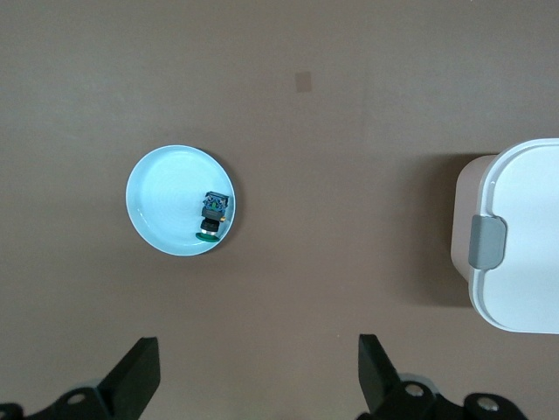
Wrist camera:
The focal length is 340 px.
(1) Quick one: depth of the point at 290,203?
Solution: It's about 56.2 cm away.
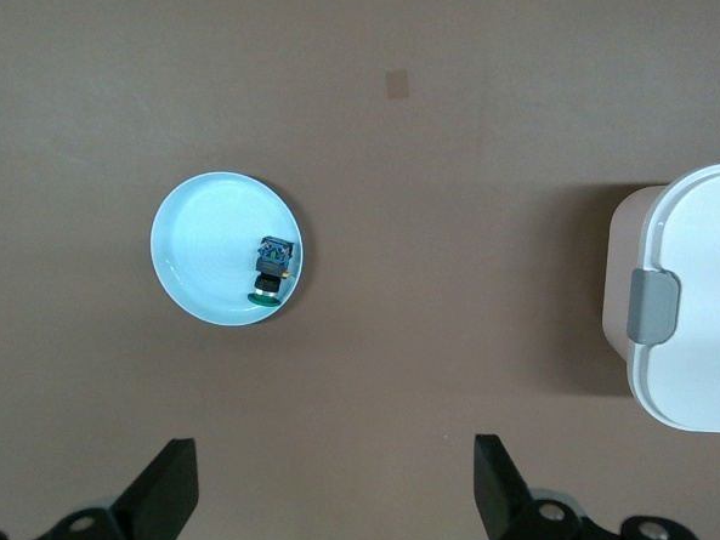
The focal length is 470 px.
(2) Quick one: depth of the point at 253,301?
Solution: It's about 55.4 cm away.
